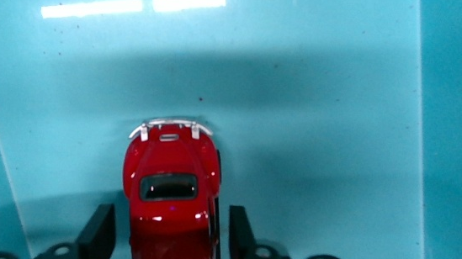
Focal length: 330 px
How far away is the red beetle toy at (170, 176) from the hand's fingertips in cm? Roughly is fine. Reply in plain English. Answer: 4 cm from the fingertips.
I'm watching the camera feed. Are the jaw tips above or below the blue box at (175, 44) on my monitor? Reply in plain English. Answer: In the picture, the jaw tips are below the blue box at (175, 44).
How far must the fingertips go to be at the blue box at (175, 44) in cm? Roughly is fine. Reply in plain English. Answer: 9 cm away.
